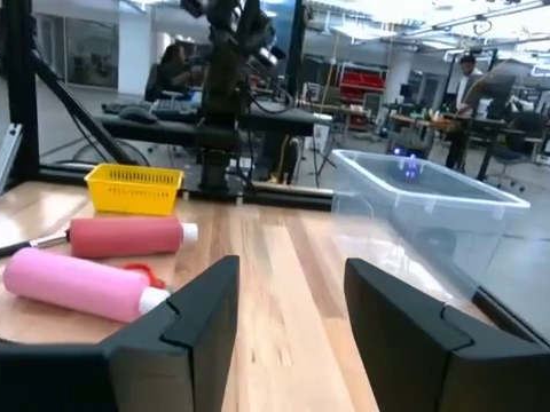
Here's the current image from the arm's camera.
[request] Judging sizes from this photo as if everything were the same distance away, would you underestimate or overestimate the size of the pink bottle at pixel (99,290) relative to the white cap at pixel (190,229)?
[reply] overestimate
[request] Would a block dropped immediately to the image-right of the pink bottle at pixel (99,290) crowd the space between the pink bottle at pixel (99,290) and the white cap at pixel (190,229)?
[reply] yes
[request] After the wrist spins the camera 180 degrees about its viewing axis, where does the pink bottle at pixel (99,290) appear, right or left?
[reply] right
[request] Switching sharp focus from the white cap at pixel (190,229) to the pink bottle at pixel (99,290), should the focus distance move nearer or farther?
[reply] nearer
